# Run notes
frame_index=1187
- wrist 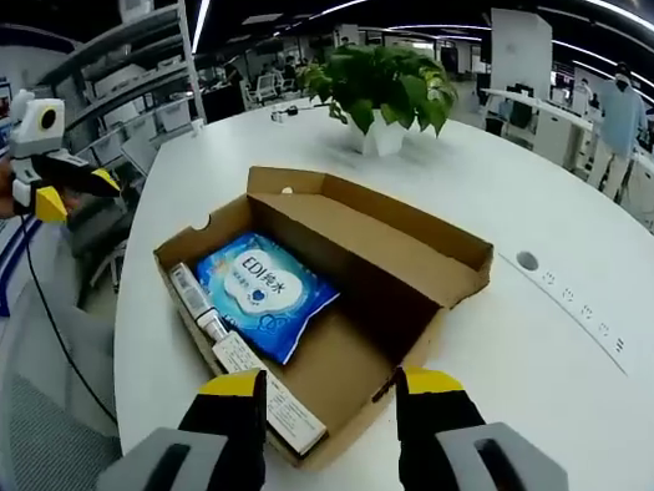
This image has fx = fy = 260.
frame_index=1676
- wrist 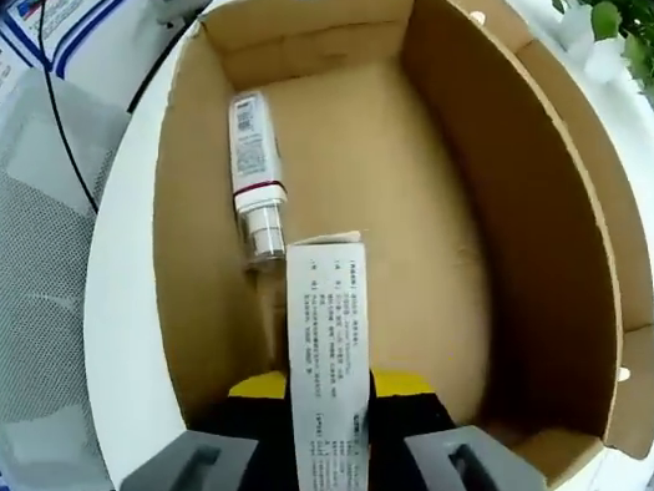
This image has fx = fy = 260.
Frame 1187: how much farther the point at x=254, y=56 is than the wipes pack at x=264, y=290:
4406 mm
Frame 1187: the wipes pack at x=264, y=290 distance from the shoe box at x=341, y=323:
95 mm
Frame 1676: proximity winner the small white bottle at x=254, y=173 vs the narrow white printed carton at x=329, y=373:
The narrow white printed carton
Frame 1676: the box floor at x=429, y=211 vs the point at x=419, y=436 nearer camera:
The point at x=419, y=436
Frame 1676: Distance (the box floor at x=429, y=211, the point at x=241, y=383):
136 mm
